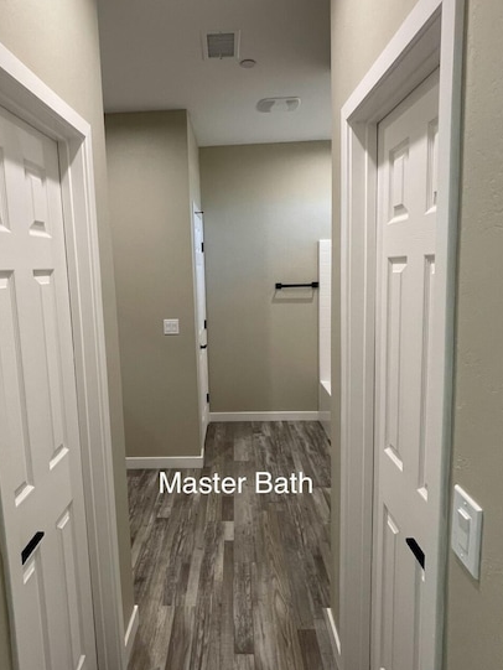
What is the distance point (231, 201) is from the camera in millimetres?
4170

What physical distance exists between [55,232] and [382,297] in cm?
109

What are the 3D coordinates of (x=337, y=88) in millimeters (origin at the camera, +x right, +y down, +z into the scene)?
(306, -904, 1579)

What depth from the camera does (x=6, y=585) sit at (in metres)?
0.95

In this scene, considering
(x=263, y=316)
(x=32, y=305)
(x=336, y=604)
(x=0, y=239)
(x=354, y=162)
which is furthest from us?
(x=263, y=316)

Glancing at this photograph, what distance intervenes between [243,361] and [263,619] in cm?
258

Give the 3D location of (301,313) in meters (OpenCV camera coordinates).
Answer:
(0.47, -0.22, 4.34)

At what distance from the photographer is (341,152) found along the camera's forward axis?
1.52 metres

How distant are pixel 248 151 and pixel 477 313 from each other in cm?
379

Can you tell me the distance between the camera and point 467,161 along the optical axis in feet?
2.51

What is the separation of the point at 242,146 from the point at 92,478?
350 cm

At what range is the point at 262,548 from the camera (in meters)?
2.56

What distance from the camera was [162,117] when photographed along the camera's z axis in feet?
10.0

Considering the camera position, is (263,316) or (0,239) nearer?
(0,239)

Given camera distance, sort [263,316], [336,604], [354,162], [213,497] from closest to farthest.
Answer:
[354,162] → [336,604] → [213,497] → [263,316]

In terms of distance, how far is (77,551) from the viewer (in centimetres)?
149

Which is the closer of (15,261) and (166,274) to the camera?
(15,261)

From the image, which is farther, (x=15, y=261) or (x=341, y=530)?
(x=341, y=530)

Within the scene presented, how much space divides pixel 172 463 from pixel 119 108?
274 centimetres

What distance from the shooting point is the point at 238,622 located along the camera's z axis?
202 centimetres

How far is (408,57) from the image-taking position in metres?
1.00

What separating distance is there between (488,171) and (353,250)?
30.7 inches

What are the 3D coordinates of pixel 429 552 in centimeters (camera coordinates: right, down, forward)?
(36, 45, 95)
